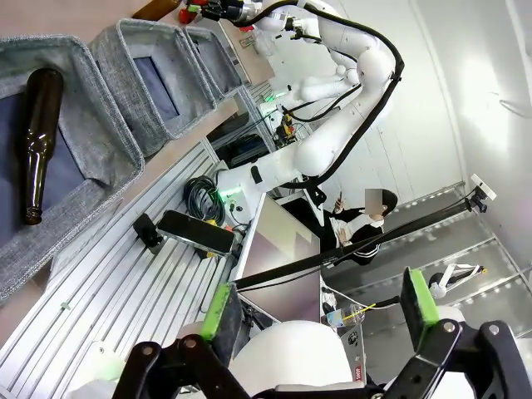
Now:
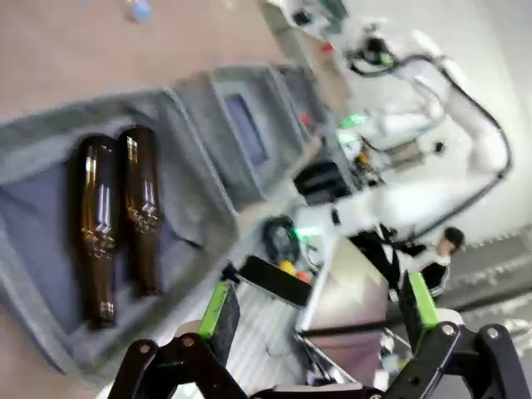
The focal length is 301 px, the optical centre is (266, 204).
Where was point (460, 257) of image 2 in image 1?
[393, 217]
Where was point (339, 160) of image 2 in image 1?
[263, 132]
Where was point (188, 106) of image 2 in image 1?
[96, 58]
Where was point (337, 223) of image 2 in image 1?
[258, 180]
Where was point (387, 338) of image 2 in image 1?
[329, 296]
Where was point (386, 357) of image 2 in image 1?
[329, 312]
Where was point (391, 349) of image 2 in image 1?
[334, 306]
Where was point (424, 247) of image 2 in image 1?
[356, 211]
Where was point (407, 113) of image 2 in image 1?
[327, 80]
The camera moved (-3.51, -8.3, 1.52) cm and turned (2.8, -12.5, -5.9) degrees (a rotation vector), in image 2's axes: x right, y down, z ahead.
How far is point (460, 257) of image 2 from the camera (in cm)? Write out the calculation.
In image 1: (393, 217)
Lens distortion: too large to triangulate
Depth ≈ 315.6 cm
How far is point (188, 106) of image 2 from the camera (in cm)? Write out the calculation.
In image 1: (96, 58)
Lens distortion: too large to triangulate
Depth ≈ 41.3 cm
